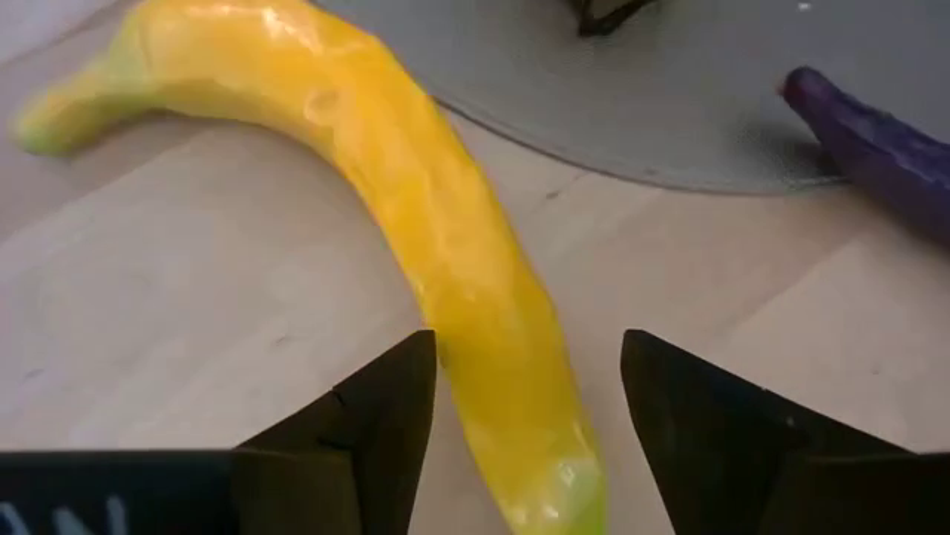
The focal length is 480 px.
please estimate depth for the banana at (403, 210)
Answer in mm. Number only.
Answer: 121
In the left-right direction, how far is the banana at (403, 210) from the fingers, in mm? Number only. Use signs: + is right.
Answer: -29
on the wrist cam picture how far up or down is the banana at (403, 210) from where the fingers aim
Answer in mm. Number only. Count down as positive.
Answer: -29
